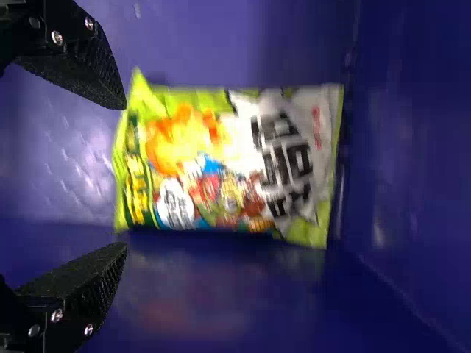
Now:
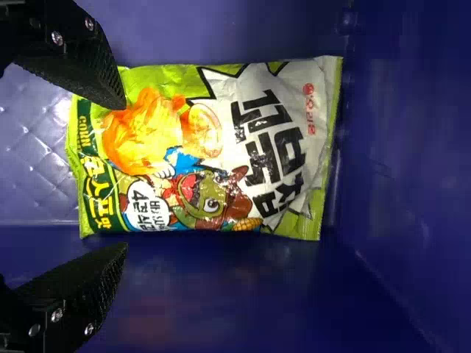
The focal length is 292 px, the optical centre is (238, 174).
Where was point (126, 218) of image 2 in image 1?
[158, 215]
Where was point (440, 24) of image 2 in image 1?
[416, 58]
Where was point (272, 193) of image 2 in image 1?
[283, 198]
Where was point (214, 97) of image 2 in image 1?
[237, 114]
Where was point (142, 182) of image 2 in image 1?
[173, 181]
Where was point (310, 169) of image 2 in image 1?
[317, 179]
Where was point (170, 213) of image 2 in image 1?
[195, 211]
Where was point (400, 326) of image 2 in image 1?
[394, 308]
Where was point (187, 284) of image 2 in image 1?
[206, 267]
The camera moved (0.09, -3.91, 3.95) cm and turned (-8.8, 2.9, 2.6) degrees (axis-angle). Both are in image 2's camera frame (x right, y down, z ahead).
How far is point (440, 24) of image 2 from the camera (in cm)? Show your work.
In image 1: (416, 58)
Lens distortion: small
With the camera's turn undone = (416, 58) rotated by (8.8, -2.9, -2.6) degrees = (403, -2)
Shift in x = 403 - 440 = -37 px
Pixels from centre = 403 - 238 = 165 px
Depth = (focal length × move right - pixels from centre × move ahead) / shift = (292 × 0.09 - 165 × 3.95) / (-37) = (26.28 - 651.75) / (-37) = -625.47 / (-37) = 16.9 cm
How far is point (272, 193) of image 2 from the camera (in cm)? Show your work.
In image 1: (283, 198)
Lens distortion: small
With the camera's turn undone = (283, 198) rotated by (8.8, -2.9, -2.6) degrees = (268, 151)
Shift in y = 151 - 193 = -42 px
Pixels from centre = 151 - 174 = -23 px
Depth = (focal length × move down - pixels from centre × move ahead) / shift = (292 × (-3.91) - (-23) × 3.95) / (-42) = (-1141.72 - (-90.85)) / (-42) = -1050.87 / (-42) = 25.0 cm
